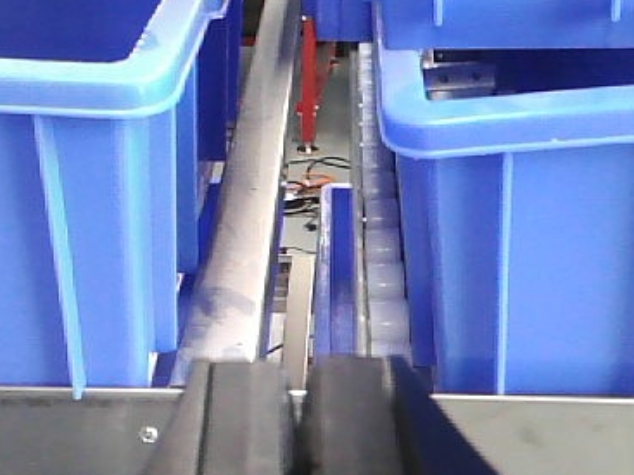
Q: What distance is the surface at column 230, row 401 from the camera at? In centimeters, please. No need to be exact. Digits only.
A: 10
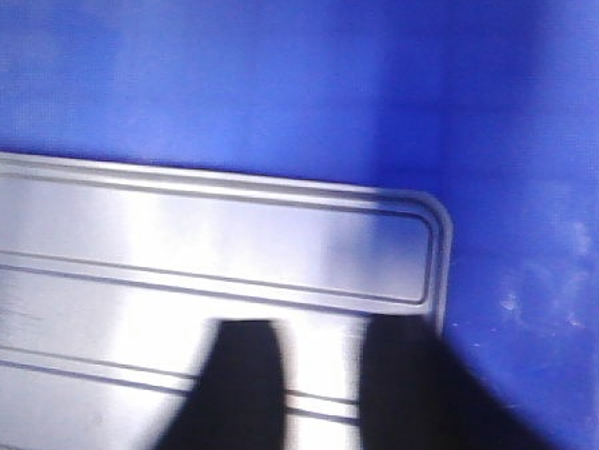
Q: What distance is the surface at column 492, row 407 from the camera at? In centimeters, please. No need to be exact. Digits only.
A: 8
